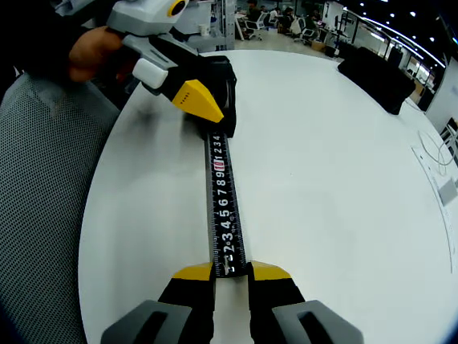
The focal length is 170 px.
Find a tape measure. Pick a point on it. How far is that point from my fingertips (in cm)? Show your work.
Where the fingertips would meet: pixel (231, 260), depth ≈ 12.5 cm
Tape measure: pixel (225, 235), depth ≈ 12.4 cm
Ahead = object depth − fingertip depth = 12.4 − 12.5 = -0.1 cm
Right of the fingertips ≈ -0.5 cm
Down from the fingertips ≈ -2.2 cm
Straight-line distance = √(ahead² + right² + down²) = √((-0.1)² + (-0.5)² + (-2.2)²) = 2.3 cm
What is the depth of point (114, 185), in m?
0.168
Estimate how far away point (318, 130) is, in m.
0.201
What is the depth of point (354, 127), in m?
0.209
